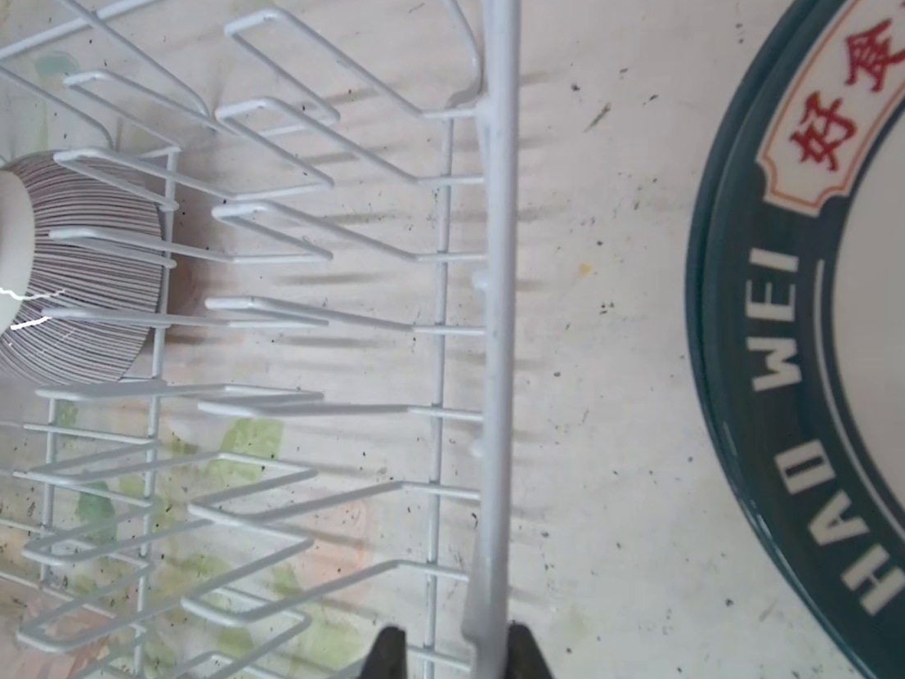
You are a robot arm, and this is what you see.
The forward offset of the grey-striped ribbed bowl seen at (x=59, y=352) from the gripper's fingertips along the tool axis is 15.1 centimetres.
The grey-striped ribbed bowl lies to the gripper's left.
